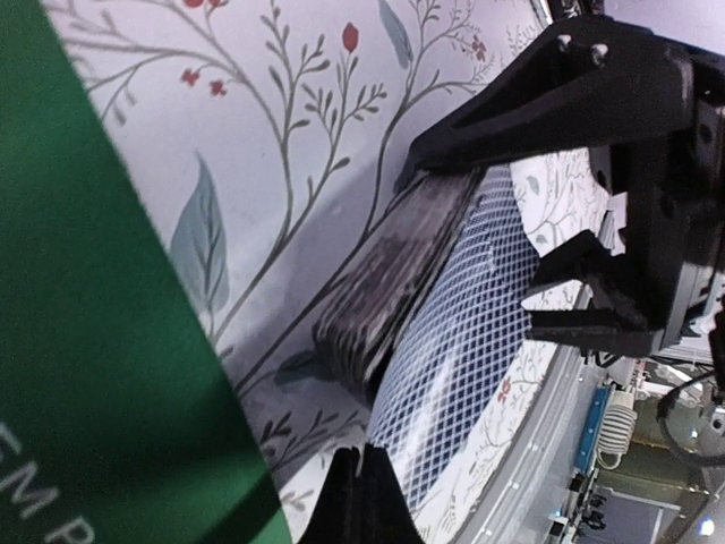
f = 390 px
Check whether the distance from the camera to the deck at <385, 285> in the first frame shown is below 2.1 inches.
no
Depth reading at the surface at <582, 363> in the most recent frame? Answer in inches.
16.4 inches
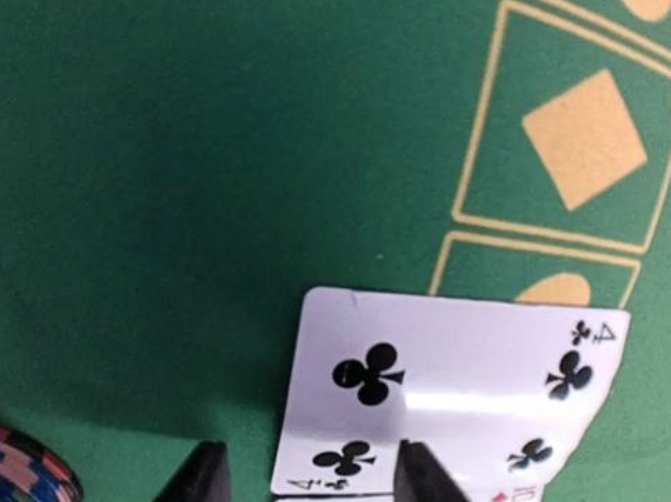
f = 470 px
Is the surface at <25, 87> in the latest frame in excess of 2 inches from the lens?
yes
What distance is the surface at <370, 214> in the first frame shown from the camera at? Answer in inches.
4.3 inches
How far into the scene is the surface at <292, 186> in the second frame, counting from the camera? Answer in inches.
3.2 inches
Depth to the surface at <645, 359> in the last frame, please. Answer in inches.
4.5 inches
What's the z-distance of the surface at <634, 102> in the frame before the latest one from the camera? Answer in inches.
2.7 inches
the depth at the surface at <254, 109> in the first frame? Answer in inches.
3.1 inches
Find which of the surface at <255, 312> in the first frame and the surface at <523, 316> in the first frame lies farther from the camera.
the surface at <523, 316> in the first frame
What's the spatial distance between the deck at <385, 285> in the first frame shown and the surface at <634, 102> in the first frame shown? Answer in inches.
2.9 inches
